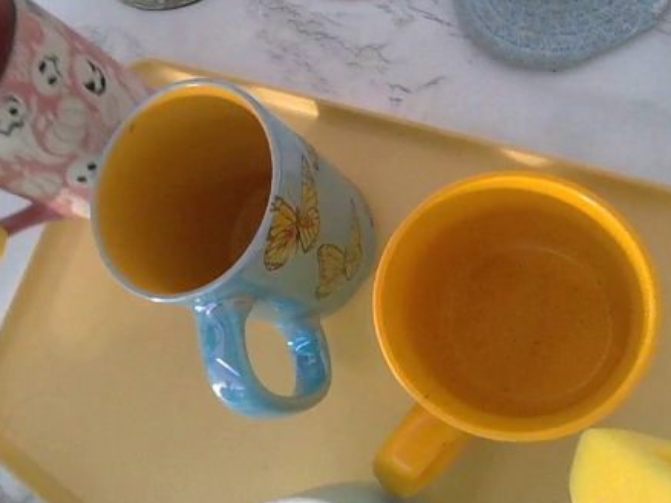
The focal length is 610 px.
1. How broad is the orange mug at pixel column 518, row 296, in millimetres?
80 millimetres
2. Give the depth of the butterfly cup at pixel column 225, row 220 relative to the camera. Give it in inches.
12.7 inches
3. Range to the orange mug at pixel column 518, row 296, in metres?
0.261 metres
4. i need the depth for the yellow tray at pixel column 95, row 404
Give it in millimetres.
357 millimetres
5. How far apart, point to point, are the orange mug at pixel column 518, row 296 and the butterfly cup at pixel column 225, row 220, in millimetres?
149 millimetres
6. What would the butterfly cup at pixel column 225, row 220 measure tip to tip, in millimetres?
131 millimetres
